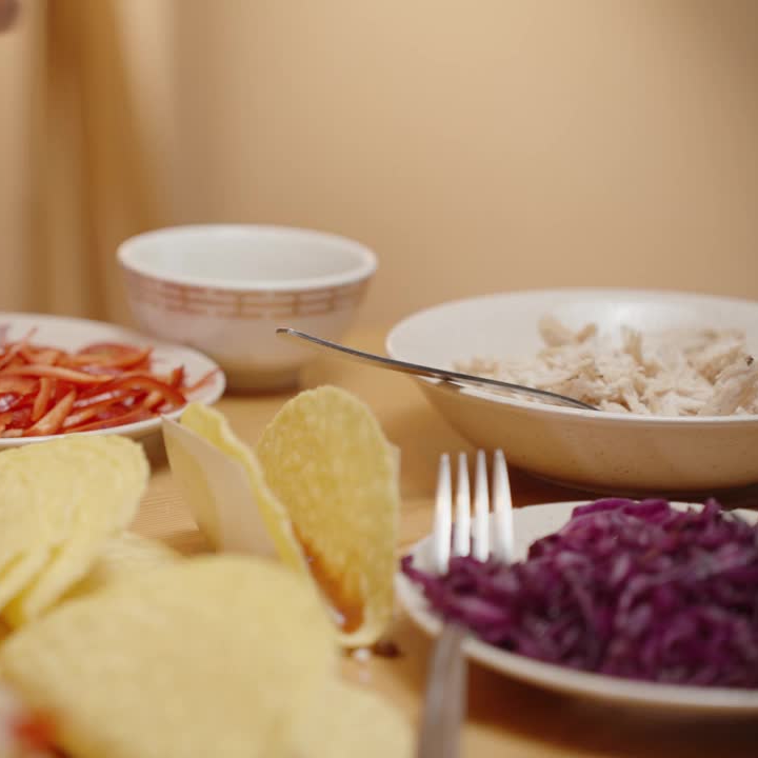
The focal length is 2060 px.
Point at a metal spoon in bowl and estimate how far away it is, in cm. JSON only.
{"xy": [429, 370], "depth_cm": 88.4}
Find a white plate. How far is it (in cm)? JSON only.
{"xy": [47, 337], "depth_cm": 108.7}
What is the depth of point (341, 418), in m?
0.758
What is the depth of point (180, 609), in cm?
65.8
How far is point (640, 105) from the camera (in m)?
1.304
